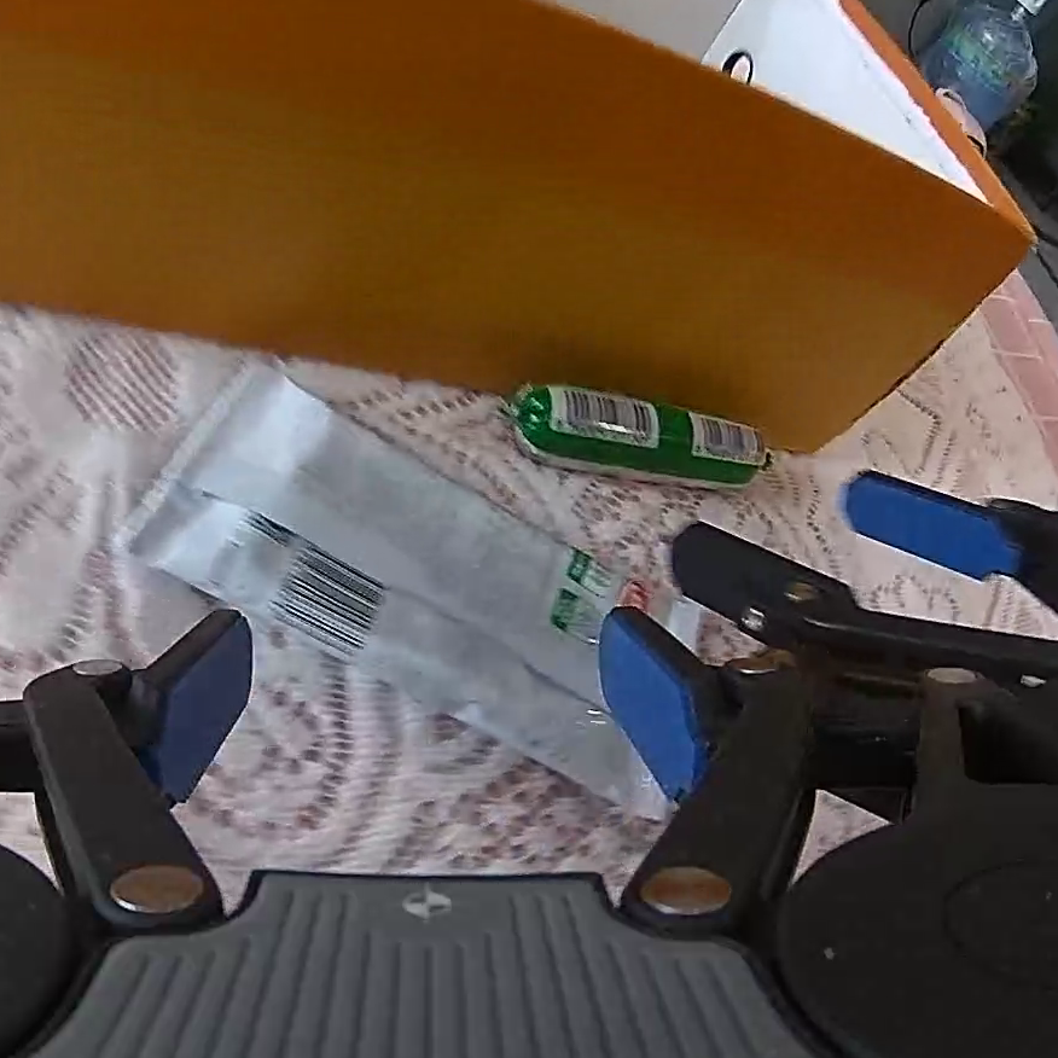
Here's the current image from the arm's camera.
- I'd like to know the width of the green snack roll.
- Somewhere near 20 mm.
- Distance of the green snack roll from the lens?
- Looks like 234 mm.
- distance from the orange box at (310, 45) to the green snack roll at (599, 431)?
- roughly 125 mm
